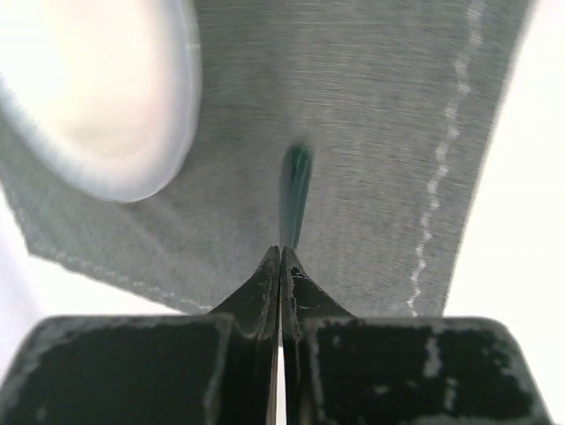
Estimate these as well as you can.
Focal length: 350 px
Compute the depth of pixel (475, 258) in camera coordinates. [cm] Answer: 21 centimeters.
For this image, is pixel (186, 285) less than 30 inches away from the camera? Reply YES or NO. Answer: YES.
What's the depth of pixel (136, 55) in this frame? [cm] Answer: 24 centimeters.
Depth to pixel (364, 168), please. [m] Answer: 0.21 meters.
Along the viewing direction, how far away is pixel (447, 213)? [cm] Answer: 20 centimeters.
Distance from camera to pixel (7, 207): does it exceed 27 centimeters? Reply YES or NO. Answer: YES.
